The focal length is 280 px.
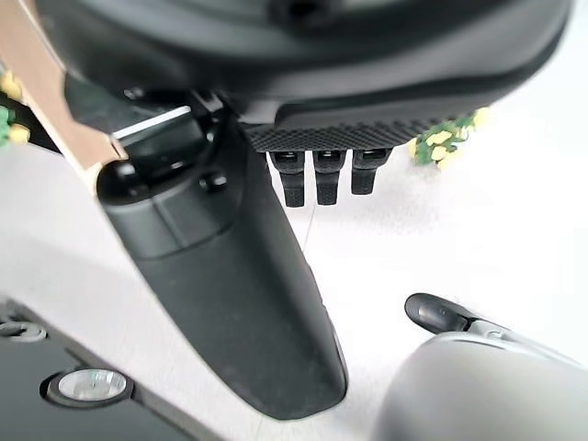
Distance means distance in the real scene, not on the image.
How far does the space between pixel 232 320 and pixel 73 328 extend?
1.153 meters

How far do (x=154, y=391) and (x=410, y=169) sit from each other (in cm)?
82.5

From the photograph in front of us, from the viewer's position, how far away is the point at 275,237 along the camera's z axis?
6.9cm

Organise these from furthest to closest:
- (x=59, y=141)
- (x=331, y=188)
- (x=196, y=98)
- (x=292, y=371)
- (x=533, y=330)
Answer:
(x=533, y=330), (x=59, y=141), (x=331, y=188), (x=292, y=371), (x=196, y=98)

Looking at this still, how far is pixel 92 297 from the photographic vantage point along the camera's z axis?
0.913 meters

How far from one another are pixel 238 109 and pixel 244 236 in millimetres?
27

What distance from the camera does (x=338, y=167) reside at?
0.139 meters

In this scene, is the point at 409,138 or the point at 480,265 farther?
the point at 480,265

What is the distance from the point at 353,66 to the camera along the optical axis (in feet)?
0.163

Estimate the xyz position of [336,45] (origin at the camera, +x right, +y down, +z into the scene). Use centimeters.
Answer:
(0.7, -3.0, 4.6)

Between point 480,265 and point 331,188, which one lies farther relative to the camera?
point 480,265

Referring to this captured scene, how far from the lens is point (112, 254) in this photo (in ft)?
3.038

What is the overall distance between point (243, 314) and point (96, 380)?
0.961 m

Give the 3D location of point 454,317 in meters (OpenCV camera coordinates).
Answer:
(0.278, 0.154, 0.477)

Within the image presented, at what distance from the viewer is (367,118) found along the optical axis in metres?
0.067

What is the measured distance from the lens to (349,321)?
22.68 inches

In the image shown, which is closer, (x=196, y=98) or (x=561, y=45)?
(x=196, y=98)

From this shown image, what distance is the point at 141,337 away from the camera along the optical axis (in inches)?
30.70

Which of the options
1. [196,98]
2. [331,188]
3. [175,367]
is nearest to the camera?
[196,98]

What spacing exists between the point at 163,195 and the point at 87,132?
1.136ft

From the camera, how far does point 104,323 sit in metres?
0.858

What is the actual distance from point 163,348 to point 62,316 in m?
0.503

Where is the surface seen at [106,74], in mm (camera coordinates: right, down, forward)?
(-32, -26, 48)
